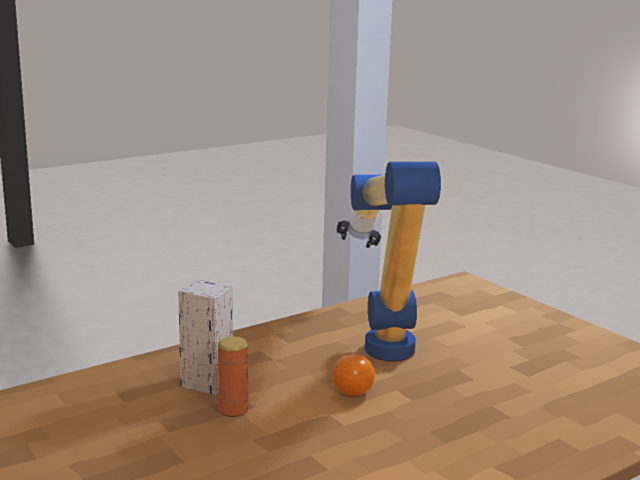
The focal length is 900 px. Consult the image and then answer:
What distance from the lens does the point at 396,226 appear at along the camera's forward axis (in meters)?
1.674

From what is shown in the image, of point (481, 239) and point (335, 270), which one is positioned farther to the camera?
point (481, 239)

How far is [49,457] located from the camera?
1452mm

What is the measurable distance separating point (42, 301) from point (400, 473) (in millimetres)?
2722

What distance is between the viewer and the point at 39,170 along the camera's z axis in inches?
234.98

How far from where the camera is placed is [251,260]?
437.5 cm

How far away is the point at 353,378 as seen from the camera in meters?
1.636

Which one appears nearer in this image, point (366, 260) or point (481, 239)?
point (366, 260)

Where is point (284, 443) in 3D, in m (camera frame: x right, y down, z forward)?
(-0.059, 0.341, 1.510)

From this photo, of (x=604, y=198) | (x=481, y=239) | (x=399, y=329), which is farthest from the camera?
(x=604, y=198)

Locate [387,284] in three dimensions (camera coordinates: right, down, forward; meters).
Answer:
(0.132, 0.087, 1.763)

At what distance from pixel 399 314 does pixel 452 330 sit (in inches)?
8.84

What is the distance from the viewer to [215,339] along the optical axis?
1631 millimetres

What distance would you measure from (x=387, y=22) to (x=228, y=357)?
2.013m

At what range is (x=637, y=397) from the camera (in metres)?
1.696

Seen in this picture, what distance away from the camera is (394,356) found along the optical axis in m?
1.810

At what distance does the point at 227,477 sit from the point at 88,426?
0.959ft

